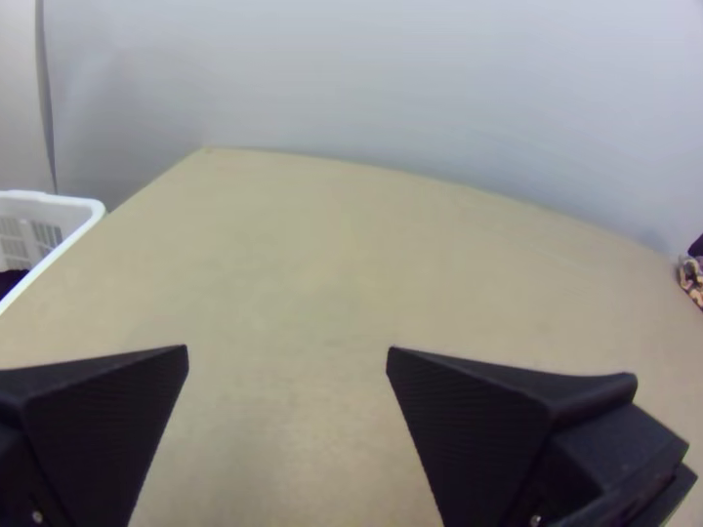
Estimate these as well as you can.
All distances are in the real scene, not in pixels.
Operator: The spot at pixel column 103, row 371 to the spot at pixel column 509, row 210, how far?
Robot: 520 millimetres.
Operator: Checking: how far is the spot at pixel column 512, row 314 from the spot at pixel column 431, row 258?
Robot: 93 millimetres.
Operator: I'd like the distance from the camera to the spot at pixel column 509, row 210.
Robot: 470 millimetres.
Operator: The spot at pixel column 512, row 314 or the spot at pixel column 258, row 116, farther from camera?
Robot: The spot at pixel column 258, row 116.
